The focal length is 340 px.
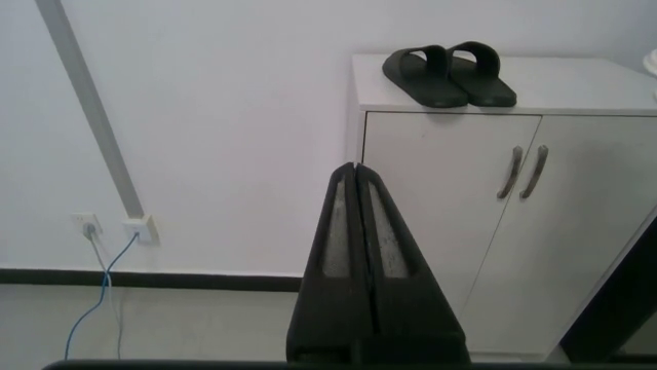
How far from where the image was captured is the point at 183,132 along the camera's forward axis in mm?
716

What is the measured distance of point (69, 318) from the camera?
0.929 metres

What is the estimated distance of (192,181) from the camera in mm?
787

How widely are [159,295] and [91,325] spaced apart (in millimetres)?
181

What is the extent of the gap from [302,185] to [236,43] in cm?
33.3

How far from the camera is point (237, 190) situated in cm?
80.2

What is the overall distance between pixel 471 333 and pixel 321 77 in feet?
2.055

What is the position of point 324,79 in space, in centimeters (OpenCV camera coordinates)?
(0.1, -21.6, 65.5)

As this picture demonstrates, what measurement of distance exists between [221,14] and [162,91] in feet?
0.643

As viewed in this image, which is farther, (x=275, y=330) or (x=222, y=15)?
(x=275, y=330)

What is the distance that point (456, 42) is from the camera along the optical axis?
0.622 metres

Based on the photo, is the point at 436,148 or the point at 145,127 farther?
the point at 145,127

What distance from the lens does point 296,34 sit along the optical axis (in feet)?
2.003

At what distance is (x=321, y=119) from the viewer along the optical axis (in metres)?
0.699

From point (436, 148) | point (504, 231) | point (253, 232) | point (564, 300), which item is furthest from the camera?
point (253, 232)

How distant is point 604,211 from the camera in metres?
0.513

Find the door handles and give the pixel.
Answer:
(513, 173)

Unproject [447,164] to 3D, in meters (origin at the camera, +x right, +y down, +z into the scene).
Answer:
(0.169, -0.034, 0.460)
